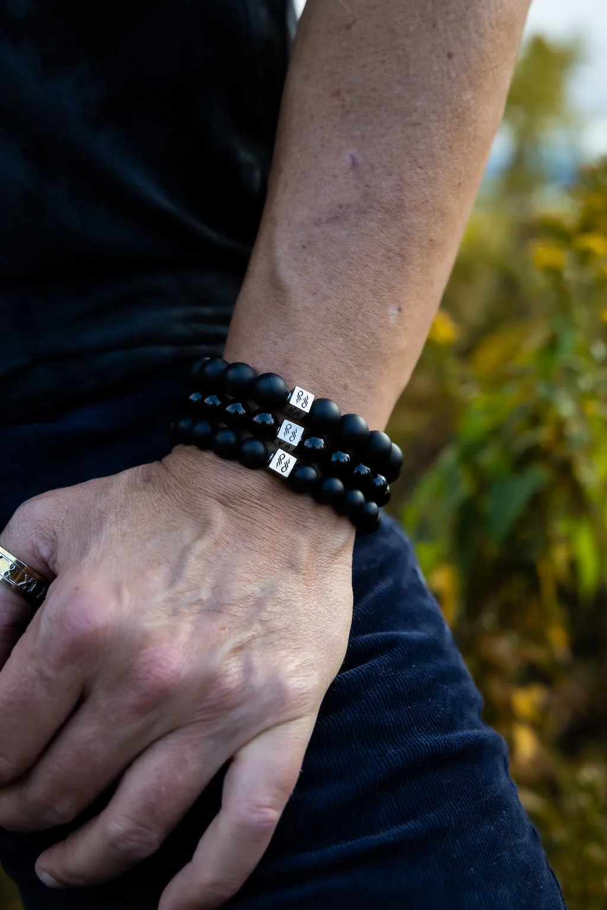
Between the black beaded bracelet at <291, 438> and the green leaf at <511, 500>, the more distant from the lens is the green leaf.
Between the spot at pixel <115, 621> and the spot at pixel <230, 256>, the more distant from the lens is the spot at pixel <230, 256>.
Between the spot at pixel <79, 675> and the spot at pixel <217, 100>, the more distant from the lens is the spot at pixel <217, 100>.
